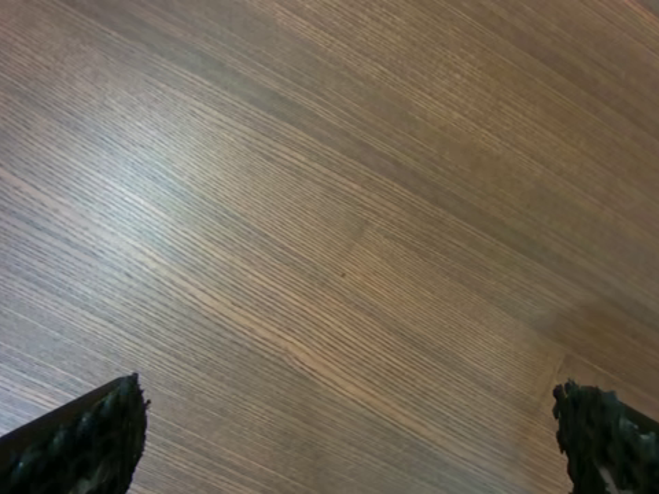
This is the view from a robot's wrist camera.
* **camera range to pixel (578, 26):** 333 millimetres
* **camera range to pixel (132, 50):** 282 millimetres
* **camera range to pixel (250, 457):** 257 millimetres
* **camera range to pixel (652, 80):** 337 millimetres
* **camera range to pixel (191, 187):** 274 millimetres
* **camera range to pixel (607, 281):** 305 millimetres
